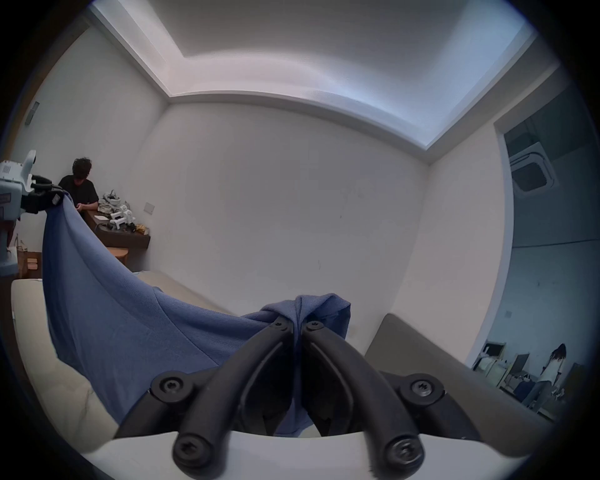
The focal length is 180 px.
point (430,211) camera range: 1147 millimeters
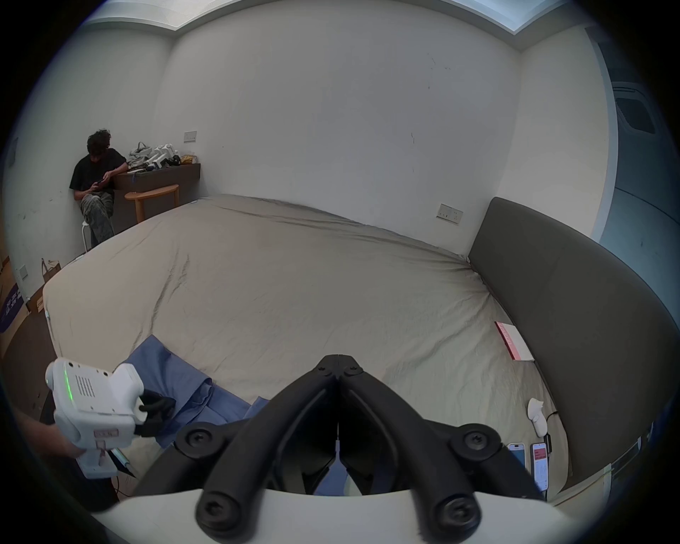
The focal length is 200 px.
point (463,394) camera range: 377 millimeters
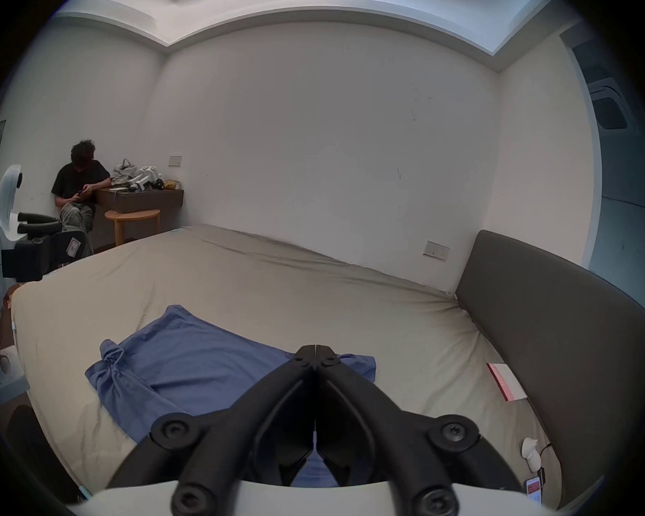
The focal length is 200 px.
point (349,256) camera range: 1311 millimeters
